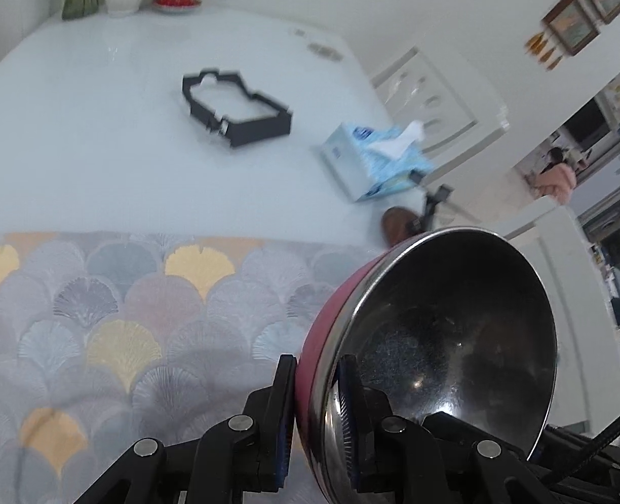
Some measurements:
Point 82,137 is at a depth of 27 cm.
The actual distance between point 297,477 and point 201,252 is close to 20 cm.
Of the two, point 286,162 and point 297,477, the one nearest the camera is point 297,477.
